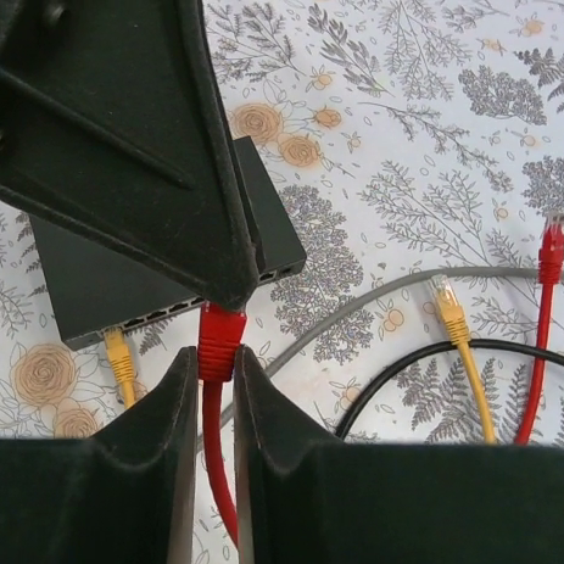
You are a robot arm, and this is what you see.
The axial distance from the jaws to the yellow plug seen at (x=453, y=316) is 3.8 in.
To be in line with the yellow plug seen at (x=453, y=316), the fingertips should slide 5.6 in to the right.
